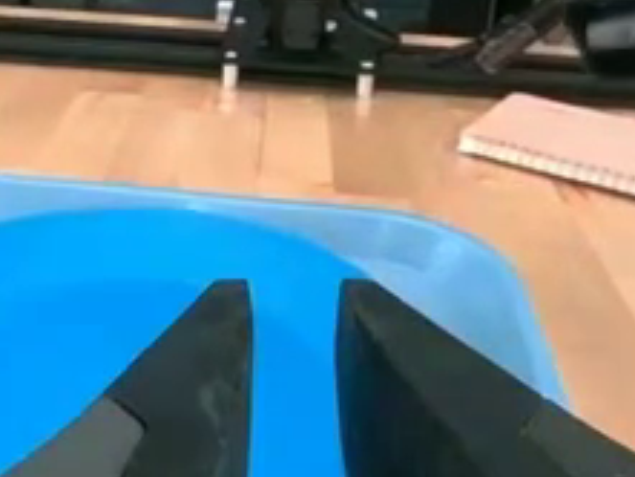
**What distance is the spot at pixel 484,314 from the camera at? Answer in a sentence.**
The spot at pixel 484,314 appears at a camera distance of 453 millimeters.

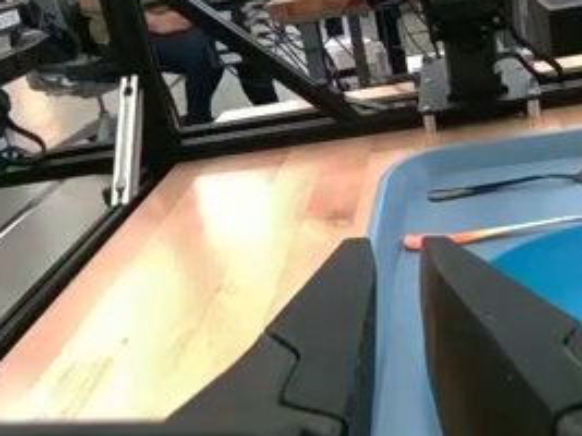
**What distance is the spot at pixel 280,147 from the camera at? Answer in a sentence.**
The spot at pixel 280,147 appears at a camera distance of 791 millimeters.

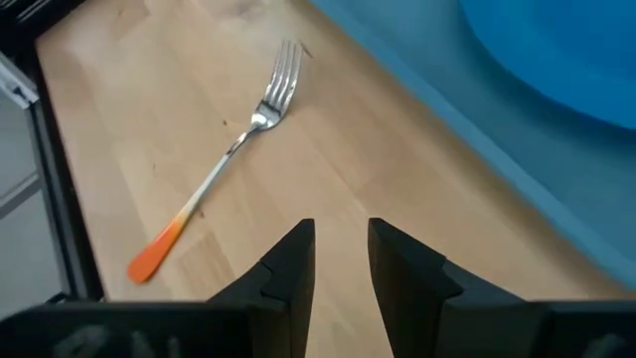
**What distance is the spot at pixel 364,264 from the camera at? Answer in a sentence.**
The spot at pixel 364,264 appears at a camera distance of 188 millimeters.

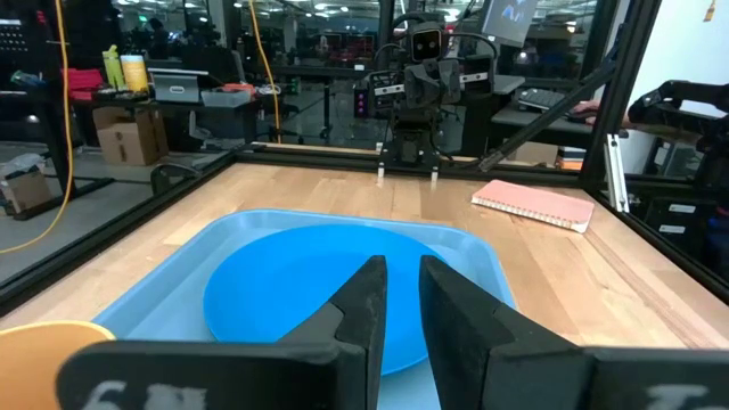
**What distance is the spot at pixel 141,34 from the camera at? Answer in a sentence.**
The spot at pixel 141,34 appears at a camera distance of 3334 millimeters.

